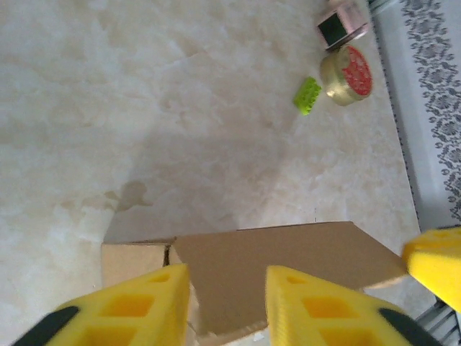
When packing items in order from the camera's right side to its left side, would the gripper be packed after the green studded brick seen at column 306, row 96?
Yes.

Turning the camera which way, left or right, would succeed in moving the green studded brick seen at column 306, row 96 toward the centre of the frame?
Right.

